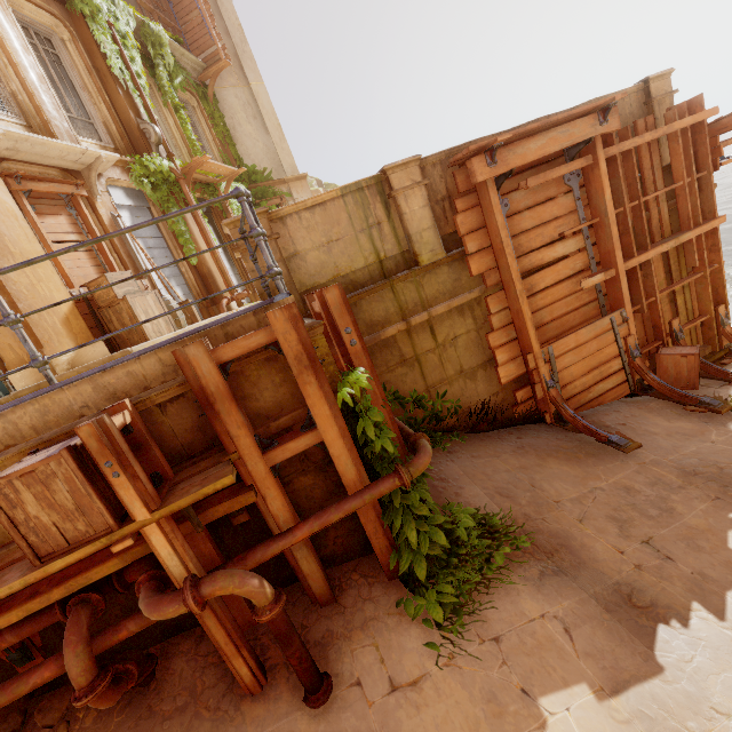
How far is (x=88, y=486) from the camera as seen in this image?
2.43 meters

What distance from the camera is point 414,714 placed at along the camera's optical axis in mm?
2738

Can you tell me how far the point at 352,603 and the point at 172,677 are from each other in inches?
65.1

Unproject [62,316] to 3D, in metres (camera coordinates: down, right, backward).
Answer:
(-0.90, -5.49, -6.62)

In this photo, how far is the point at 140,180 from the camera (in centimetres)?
974

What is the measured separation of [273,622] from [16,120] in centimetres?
1063

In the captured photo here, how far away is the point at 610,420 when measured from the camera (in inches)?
231

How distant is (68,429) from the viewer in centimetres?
292

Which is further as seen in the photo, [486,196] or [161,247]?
[161,247]

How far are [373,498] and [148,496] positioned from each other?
6.00ft

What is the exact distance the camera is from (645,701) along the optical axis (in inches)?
102

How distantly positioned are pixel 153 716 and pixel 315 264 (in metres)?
4.99

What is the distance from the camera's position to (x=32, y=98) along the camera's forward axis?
7.70 metres

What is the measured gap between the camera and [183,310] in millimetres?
9016

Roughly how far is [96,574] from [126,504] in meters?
0.91

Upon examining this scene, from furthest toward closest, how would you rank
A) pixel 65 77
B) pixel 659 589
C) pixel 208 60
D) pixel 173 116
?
1. pixel 208 60
2. pixel 173 116
3. pixel 65 77
4. pixel 659 589

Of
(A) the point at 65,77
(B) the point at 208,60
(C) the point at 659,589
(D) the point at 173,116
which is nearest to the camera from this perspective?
(C) the point at 659,589

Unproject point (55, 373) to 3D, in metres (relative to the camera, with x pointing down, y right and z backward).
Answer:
(0.13, -5.28, -6.22)

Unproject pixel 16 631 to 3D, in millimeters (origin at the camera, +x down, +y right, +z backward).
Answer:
(2119, -2784, -2916)

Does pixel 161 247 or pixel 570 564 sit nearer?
pixel 570 564

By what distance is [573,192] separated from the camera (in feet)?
19.9

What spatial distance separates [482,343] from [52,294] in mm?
7652

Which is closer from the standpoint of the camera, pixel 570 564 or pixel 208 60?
pixel 570 564
